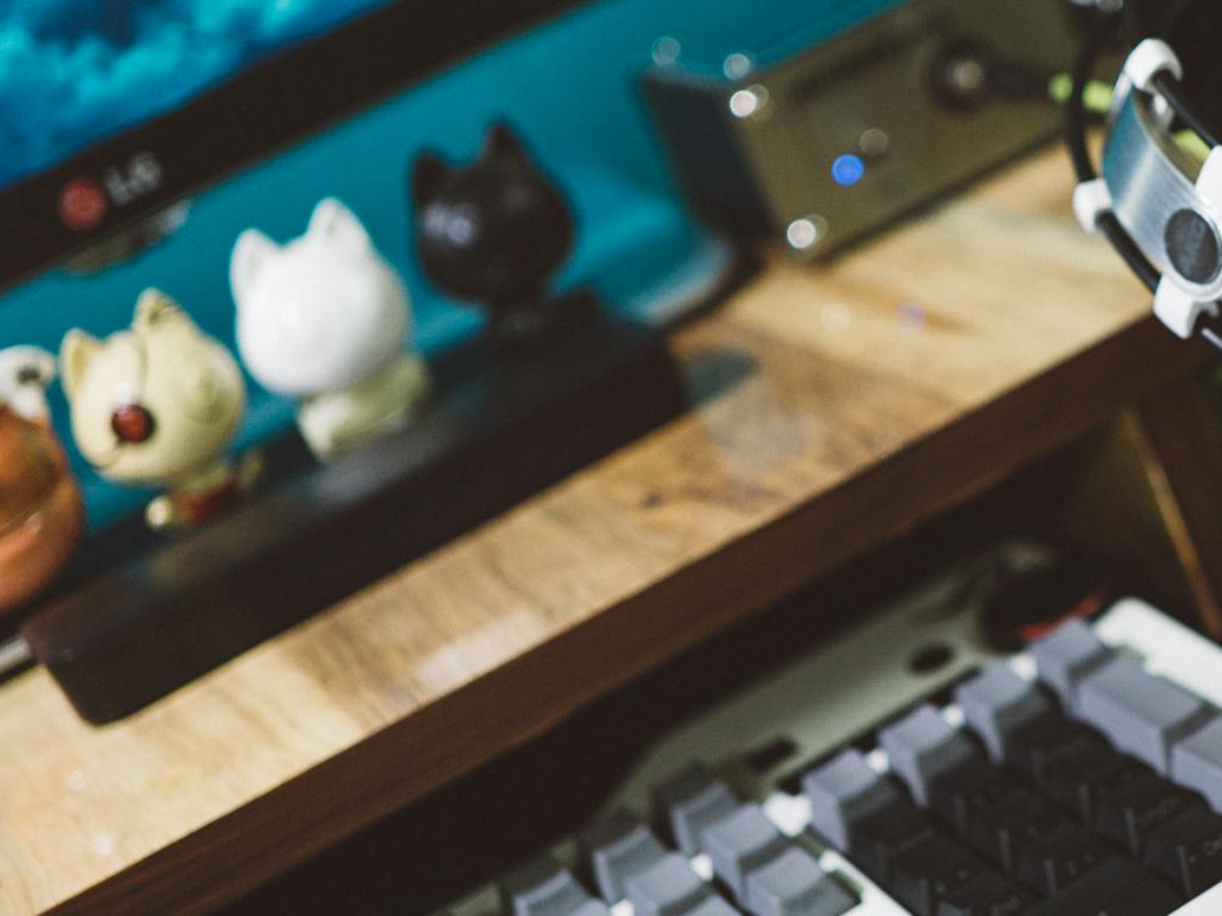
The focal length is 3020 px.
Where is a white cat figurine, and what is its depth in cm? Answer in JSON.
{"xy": [328, 329], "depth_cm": 68.5}
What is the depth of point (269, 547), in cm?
66.2
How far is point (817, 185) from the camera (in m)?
0.762
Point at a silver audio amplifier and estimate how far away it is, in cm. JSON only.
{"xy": [895, 89], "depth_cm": 76.6}
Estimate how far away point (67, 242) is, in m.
0.689
